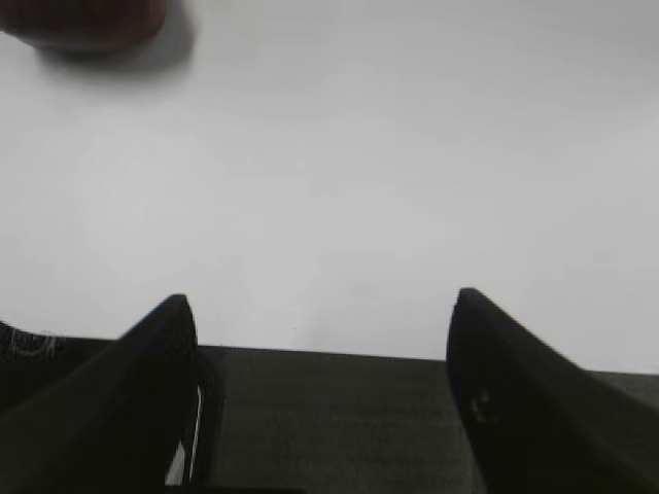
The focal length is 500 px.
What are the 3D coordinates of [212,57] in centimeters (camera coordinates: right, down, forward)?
(-7.4, -10.7, 31.6)

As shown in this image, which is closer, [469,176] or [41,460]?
[41,460]

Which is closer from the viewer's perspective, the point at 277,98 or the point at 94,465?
the point at 94,465

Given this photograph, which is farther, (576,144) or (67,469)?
(576,144)

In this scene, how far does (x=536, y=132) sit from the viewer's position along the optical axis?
329 millimetres

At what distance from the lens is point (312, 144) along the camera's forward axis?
314 millimetres

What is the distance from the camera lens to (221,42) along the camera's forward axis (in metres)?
0.32

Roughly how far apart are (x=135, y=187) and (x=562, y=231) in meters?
0.26

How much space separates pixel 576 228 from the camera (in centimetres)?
32.1

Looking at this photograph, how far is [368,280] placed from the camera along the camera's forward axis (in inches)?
11.93

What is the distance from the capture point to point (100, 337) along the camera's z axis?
0.28 metres

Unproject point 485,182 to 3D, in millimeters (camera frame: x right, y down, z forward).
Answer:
(97, -29, 320)

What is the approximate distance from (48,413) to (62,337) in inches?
9.37

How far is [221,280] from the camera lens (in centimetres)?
29.5

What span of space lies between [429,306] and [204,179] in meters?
0.15

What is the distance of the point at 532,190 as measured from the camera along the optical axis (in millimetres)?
323

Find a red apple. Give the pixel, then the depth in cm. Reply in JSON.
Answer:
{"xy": [83, 19], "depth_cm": 24.5}

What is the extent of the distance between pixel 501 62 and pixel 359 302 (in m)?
0.18
